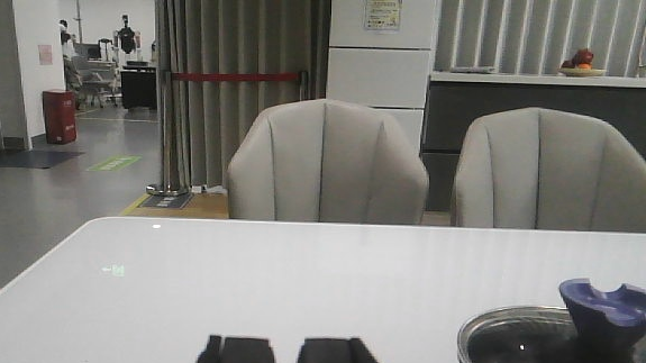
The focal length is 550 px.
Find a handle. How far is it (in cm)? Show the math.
Position in the image: (609, 319)
Edges: (602, 291), (602, 351)
Span in the image = 351 - 291 = 60 px
Actual span: about 3.7 cm
Depth = focal length * actual span / span in the image = 550 * 3.7 / 60 = 33.9 cm
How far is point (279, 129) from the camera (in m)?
1.36
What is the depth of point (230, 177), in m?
1.28
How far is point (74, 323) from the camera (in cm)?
56.5
